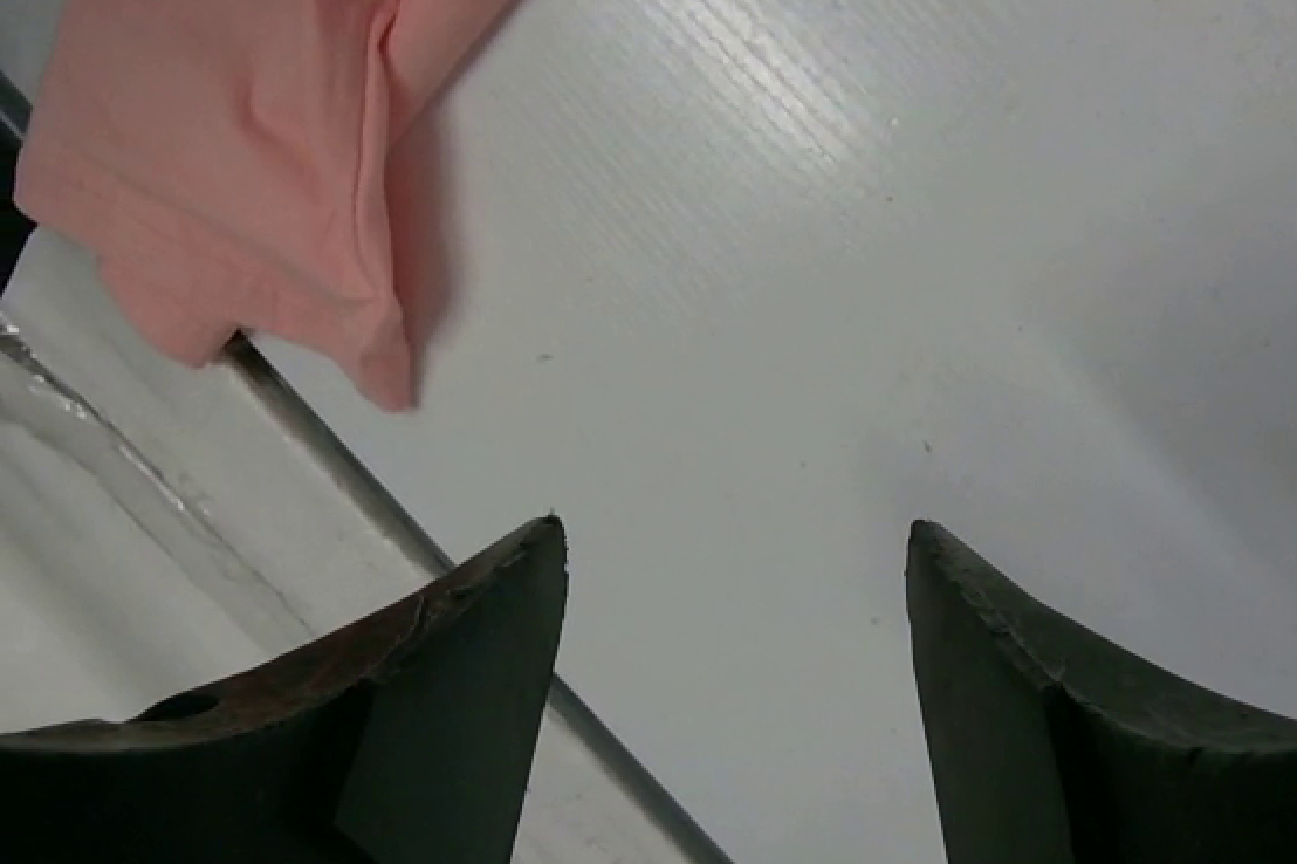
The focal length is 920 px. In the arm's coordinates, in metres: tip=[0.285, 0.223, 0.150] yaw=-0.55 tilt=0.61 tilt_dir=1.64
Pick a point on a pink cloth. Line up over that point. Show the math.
Pink cloth: at (265, 19)
Spot straight below the gripper: (931, 322)
Offset right in the picture ~ -0.223 m
Offset up in the picture ~ 0.084 m
Picture right, in the arm's axes = (cos(yaw), sin(yaw)) = (cos(-0.55), sin(-0.55)) = (0.853, -0.523)
Picture up, in the arm's axes = (-sin(yaw), cos(yaw)) = (0.523, 0.853)
Move = offset right * picture right + offset up * picture up = -0.223 * (0.853, -0.523) + 0.084 * (0.523, 0.853) = (-0.146, 0.188) m
Goal = tip + move = (0.285, 0.223) + (-0.146, 0.188) = (0.139, 0.411) m
Distance to move = sqrt((-0.146)**2 + 0.188**2) = 0.238 m
Lined up before the move (within 0.02 m)? 0.238 >= 0.02, so no
